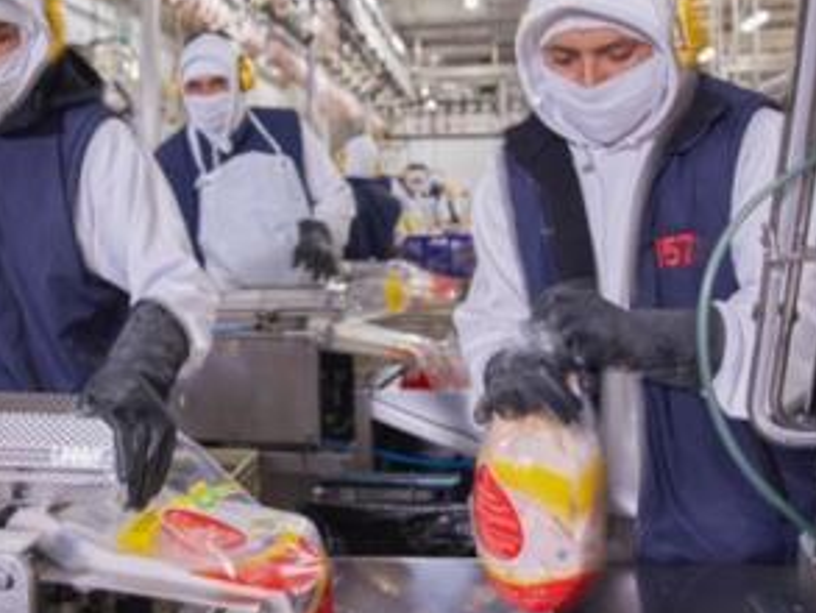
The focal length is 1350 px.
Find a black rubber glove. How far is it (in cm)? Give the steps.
Location: (140, 399)
Endpoints: (135, 508), (146, 302)
Apparent span = √((146 - 135)² + (508 - 302)²) = 206 px
True span ≈ 25.4 cm
Depth = focal length × true span / apparent span = 1350 × 25.4 / 206 = 166.5 cm
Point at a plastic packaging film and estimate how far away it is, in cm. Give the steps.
Location: (538, 511)
Endpoints: (538, 413), (541, 611)
Apparent span = √((541 - 538)² + (611 - 413)²) = 198 px
True span ≈ 22.6 cm
Depth = focal length × true span / apparent span = 1350 × 22.6 / 198 = 154.1 cm
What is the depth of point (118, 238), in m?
2.127
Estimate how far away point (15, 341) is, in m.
2.144
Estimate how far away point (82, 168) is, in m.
2.138
